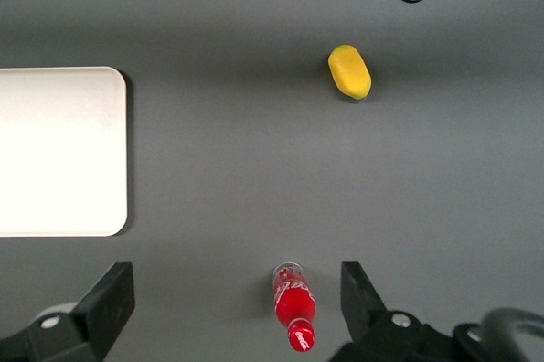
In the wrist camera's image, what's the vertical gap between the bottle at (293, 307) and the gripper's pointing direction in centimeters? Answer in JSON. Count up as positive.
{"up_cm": -16.9}
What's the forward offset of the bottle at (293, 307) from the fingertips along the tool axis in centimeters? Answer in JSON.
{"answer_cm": 24.2}
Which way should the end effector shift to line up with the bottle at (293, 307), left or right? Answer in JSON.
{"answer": "right"}
